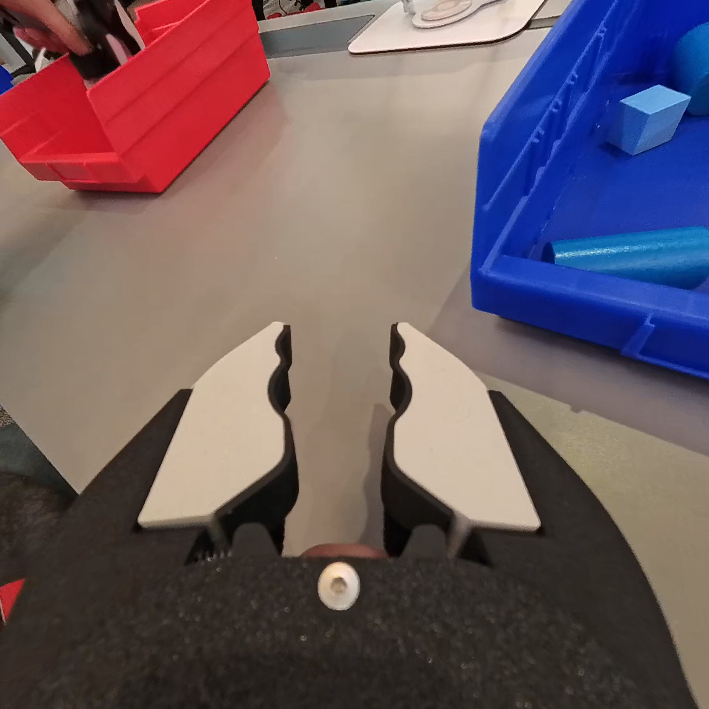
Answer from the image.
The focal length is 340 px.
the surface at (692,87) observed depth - 223 mm
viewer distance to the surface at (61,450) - 217 mm
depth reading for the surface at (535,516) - 64 mm
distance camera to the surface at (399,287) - 223 mm
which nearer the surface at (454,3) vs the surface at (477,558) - the surface at (477,558)
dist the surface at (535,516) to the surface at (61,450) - 276 mm
